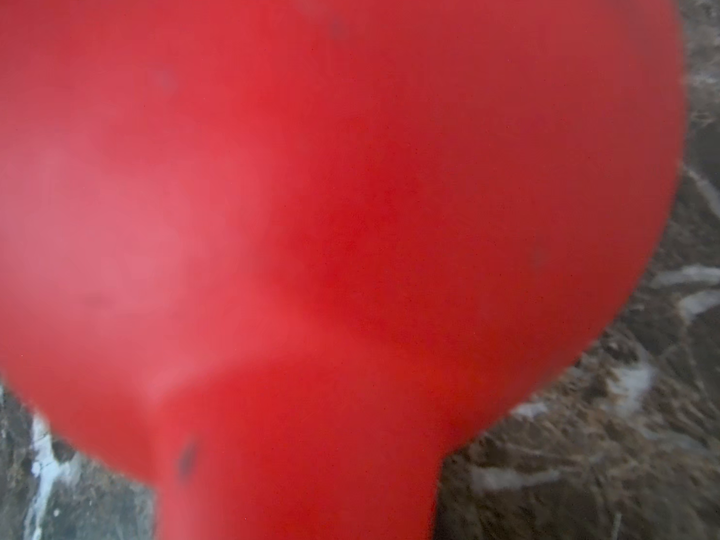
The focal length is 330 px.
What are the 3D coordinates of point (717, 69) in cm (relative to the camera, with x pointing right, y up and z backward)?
(12.8, 6.7, -11.4)

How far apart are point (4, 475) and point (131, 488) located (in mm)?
68

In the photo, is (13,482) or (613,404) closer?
(613,404)

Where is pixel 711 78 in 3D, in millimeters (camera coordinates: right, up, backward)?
(125, 63, -113)

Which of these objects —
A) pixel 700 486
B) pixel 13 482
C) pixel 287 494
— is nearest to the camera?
pixel 287 494

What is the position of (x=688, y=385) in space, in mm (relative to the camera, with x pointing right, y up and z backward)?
(89, -29, -87)

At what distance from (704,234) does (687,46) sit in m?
0.073

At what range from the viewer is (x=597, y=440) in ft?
0.291

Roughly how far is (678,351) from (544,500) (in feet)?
0.177

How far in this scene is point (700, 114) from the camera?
0.361 ft

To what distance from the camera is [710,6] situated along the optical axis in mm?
123

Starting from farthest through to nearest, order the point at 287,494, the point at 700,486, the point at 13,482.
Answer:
the point at 13,482, the point at 700,486, the point at 287,494

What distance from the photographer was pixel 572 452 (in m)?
0.089

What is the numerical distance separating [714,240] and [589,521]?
8.5 cm

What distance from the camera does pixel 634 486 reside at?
3.29 inches

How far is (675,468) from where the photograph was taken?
83mm

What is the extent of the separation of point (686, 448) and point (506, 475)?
4.5cm

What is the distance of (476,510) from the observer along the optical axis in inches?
3.56

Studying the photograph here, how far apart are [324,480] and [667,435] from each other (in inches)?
3.83

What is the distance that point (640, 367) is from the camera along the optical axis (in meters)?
0.091

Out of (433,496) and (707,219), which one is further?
(707,219)

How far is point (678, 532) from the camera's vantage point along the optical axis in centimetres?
7.9

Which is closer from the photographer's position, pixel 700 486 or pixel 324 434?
pixel 324 434
